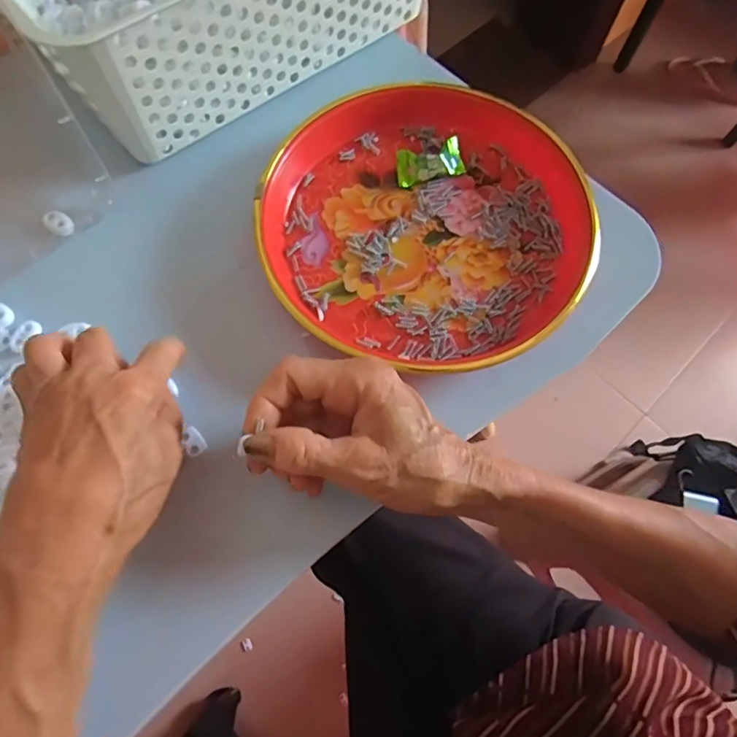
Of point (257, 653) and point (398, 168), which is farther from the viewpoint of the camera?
point (257, 653)

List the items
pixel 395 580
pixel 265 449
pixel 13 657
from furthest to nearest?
pixel 395 580 → pixel 265 449 → pixel 13 657

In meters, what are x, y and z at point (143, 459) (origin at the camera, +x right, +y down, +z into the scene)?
(-0.102, 0.041, 0.238)

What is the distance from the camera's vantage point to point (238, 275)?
368 millimetres

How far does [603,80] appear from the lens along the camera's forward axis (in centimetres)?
151.0

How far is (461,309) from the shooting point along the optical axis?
0.346 m

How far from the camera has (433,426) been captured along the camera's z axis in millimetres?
265

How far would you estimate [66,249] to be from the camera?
0.361 m

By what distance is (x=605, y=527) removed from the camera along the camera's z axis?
0.275 m

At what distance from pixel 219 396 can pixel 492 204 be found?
0.763 ft

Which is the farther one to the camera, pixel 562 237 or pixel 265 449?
pixel 562 237

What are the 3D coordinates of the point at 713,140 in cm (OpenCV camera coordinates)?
(95.3, -63.0, 145.7)

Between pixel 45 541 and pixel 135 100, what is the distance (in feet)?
0.879

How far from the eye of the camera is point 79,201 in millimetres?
370

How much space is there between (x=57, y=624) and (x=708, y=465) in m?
0.764

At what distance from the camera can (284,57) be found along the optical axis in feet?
1.262

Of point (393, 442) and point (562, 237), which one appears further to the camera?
point (562, 237)

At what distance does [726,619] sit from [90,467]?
32.5 centimetres

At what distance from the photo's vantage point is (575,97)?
152.1 cm

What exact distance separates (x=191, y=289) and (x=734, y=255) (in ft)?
4.916

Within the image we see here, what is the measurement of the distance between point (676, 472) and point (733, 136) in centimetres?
119.3

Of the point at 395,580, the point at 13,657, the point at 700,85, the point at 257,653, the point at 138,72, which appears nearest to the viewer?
the point at 13,657

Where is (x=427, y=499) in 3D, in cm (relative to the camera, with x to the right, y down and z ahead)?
(2.9, 6.4, 25.7)
